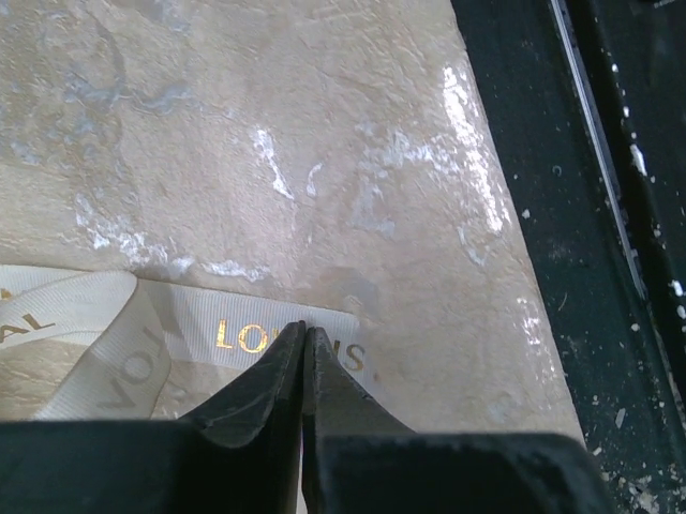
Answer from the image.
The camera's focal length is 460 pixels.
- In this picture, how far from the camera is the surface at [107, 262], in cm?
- ~15.2 cm.
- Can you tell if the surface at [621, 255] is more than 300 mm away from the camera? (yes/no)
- No.
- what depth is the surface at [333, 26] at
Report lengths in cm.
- ~14.9 cm.
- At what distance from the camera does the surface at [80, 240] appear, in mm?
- ~152 mm.
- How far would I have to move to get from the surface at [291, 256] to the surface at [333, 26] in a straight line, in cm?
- ~7.6 cm.
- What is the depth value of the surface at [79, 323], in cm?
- ~14.7 cm.
